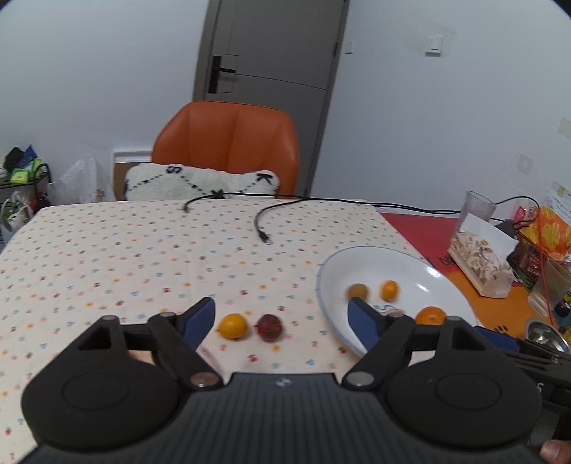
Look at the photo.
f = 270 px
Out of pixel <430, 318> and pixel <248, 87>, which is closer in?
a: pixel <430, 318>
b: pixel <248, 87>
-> a
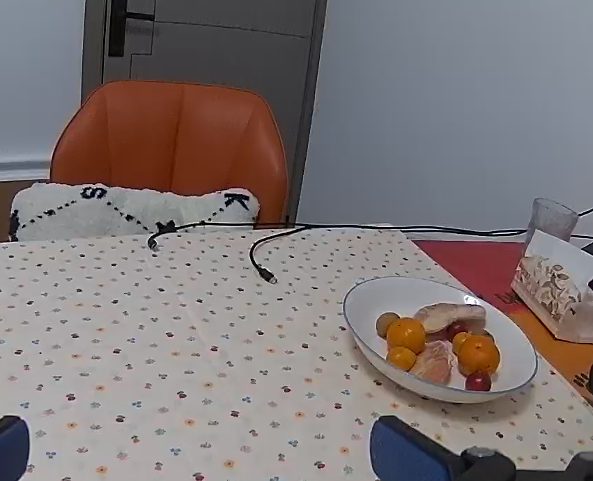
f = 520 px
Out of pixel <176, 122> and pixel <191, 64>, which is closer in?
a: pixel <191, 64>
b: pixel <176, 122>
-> b
